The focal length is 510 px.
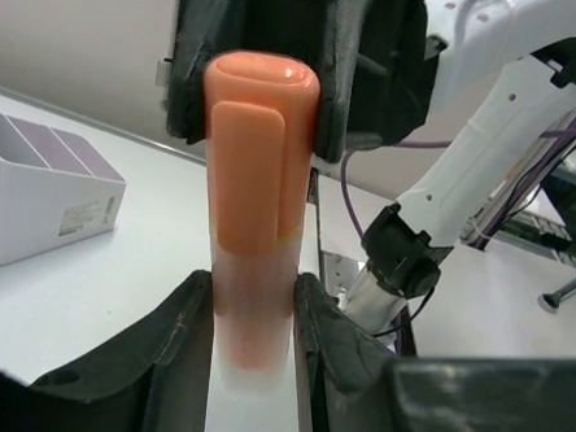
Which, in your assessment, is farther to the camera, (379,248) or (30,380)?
(379,248)

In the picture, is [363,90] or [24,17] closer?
[363,90]

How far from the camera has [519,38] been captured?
1.147ft

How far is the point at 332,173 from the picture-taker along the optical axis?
877 millimetres

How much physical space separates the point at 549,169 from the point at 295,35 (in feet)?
2.456

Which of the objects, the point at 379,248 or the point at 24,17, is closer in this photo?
the point at 379,248

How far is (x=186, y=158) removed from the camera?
0.777 meters

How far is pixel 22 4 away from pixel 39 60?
0.080 m

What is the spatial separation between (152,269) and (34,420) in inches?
21.38

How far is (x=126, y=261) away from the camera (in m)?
0.561

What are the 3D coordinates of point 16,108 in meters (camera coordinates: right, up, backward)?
(-0.378, 0.150, -0.690)

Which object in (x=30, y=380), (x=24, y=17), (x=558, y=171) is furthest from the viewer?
(x=558, y=171)

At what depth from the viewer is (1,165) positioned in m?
0.411

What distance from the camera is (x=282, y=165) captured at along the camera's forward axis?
0.111 meters

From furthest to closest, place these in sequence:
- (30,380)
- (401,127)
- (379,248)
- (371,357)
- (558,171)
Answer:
(558,171)
(379,248)
(30,380)
(401,127)
(371,357)

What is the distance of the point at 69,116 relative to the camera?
0.745m

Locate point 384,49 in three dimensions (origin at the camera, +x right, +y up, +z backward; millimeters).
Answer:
(33, 57, -174)

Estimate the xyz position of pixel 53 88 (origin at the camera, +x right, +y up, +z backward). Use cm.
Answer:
(-36.6, 19.9, -78.1)

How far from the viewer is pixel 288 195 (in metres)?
0.117

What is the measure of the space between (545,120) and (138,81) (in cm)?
57.5

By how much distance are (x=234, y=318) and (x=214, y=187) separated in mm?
41

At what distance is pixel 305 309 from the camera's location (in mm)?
111

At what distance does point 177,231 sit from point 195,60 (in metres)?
0.538
